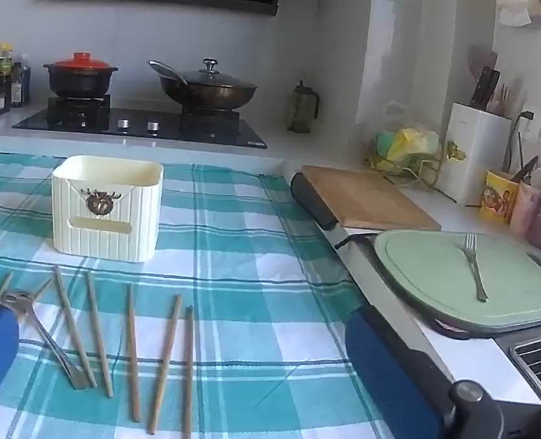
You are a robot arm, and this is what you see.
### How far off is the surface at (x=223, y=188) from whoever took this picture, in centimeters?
approx. 93.9cm

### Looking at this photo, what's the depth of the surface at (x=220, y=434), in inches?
approx. 13.0in

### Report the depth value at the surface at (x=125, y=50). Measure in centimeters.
approx. 134.8cm

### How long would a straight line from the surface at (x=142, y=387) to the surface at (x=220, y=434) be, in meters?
approx. 0.094m

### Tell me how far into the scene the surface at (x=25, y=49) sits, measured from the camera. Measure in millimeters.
approx. 1231mm

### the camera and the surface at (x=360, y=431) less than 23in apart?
yep

